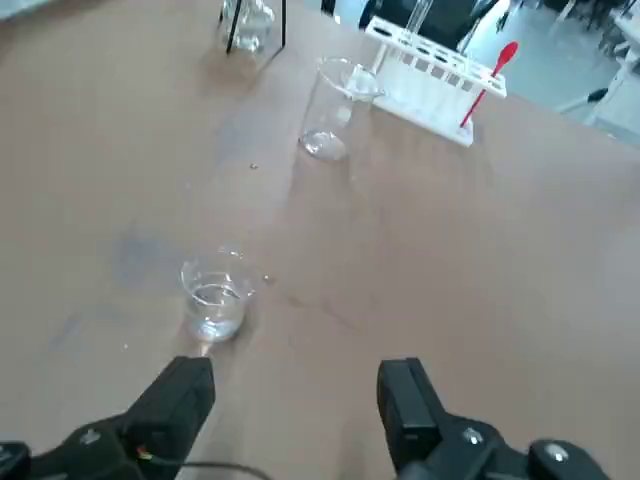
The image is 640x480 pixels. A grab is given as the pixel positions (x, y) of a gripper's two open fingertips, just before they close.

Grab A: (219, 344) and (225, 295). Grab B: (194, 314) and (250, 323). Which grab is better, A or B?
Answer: A

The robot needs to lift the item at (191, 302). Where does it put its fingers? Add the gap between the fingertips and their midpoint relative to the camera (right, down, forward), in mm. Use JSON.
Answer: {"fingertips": [[163, 307], [261, 321]], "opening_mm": 76, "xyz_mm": [-86, 56, 304]}

